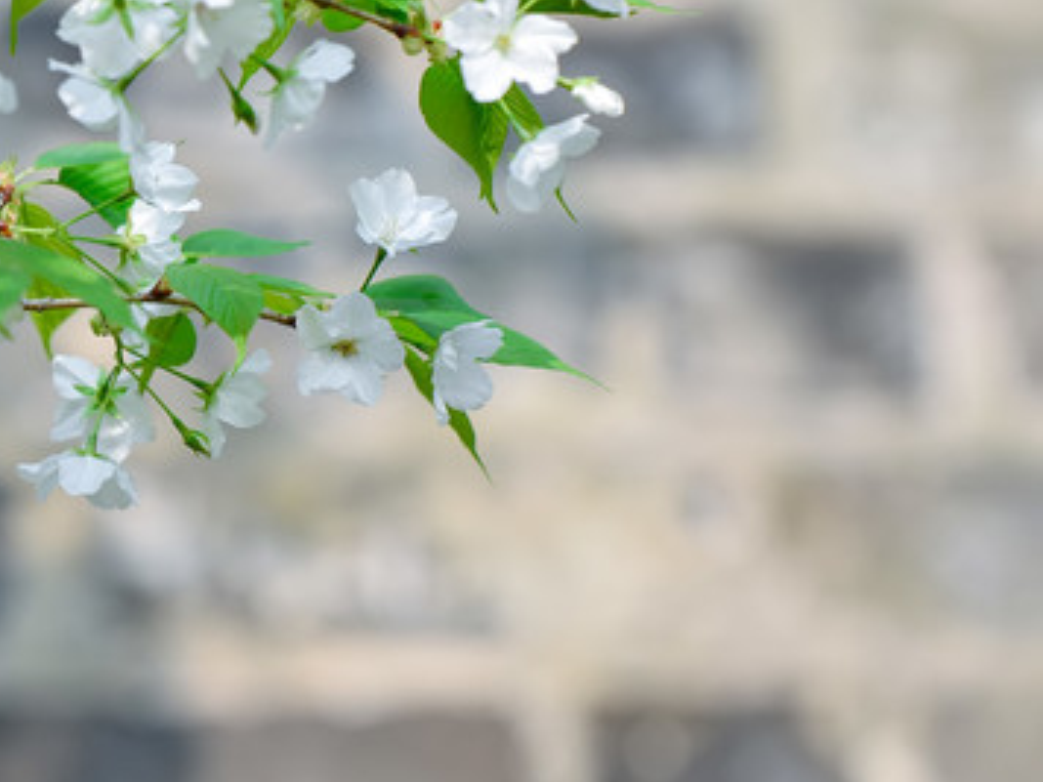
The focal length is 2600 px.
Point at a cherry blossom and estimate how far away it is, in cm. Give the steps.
Pixel: (505, 42)
Opposite edges: (449, 16), (558, 68)
Apparent size = √((558 − 449)² + (68 − 16)²) = 121 px
Actual size ≈ 3.4 cm
Depth = focal length × actual size / apparent size = 2600 × 3.4 / 121 = 73.1 cm
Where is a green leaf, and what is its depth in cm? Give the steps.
Pixel: (452, 314)
Opposite edges: (376, 282), (596, 382)
Apparent size = √((596 − 376)² + (382 − 282)²) = 242 px
Actual size ≈ 7.3 cm
Depth = focal length × actual size / apparent size = 2600 × 7.3 / 242 = 78.4 cm
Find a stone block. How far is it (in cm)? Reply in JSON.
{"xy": [229, 777], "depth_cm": 165.6}
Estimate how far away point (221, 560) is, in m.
1.676
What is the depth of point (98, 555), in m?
1.674
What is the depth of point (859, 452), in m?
1.688
